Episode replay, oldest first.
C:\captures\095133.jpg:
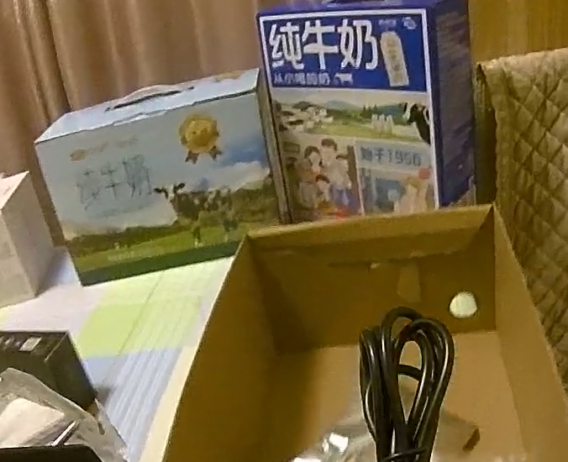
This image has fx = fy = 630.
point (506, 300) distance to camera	481 millimeters
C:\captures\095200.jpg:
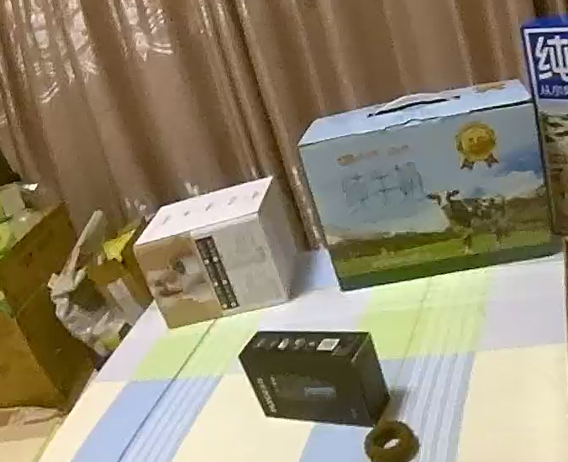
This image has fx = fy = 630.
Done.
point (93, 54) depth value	1844 millimeters
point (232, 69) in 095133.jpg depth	1665 millimeters
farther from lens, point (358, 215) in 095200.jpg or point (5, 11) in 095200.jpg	point (5, 11) in 095200.jpg
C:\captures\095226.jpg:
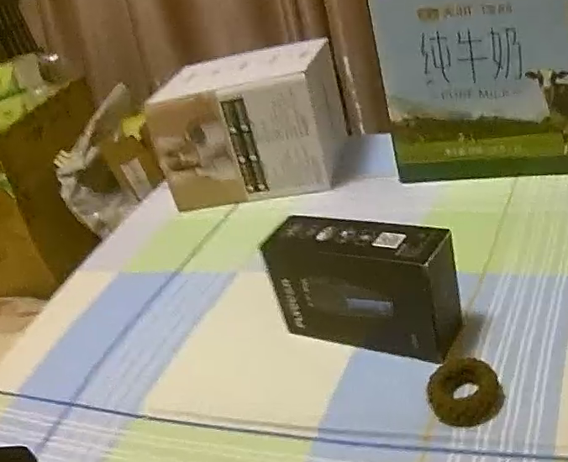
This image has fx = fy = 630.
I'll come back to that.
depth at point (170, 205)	746 millimeters
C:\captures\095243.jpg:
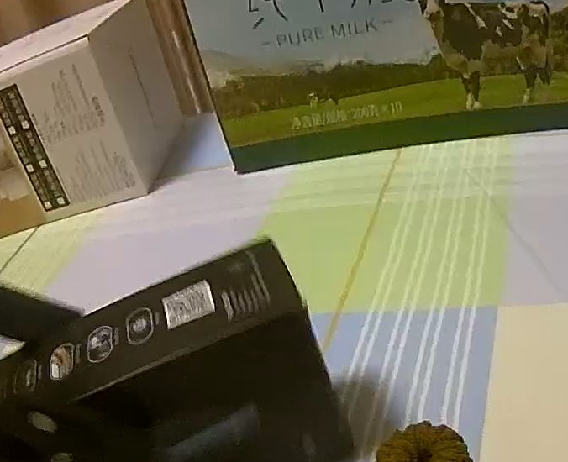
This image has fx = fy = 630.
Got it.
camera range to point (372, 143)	429 millimeters
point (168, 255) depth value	397 millimeters
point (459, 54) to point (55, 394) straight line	313 millimeters
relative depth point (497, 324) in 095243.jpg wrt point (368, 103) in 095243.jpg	-148 millimeters
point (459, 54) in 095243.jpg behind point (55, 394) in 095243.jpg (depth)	197 millimeters
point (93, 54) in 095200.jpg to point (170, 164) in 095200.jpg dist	435 millimeters
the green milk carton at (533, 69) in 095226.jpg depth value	534 millimeters
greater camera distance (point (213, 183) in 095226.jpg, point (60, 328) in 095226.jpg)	point (213, 183) in 095226.jpg
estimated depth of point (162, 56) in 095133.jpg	1653 millimeters
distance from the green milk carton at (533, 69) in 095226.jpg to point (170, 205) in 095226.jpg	430 millimeters
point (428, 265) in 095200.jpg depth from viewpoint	774 millimeters
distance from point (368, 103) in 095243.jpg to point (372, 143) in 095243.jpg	30 millimeters
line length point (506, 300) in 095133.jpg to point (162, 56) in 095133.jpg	1387 millimeters
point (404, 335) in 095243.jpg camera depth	276 millimeters
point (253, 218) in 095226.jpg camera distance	660 millimeters
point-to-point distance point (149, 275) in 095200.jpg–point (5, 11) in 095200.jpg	1520 millimeters
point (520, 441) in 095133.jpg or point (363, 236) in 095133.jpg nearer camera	point (520, 441) in 095133.jpg
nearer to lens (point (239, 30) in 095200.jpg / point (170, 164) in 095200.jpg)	point (239, 30) in 095200.jpg
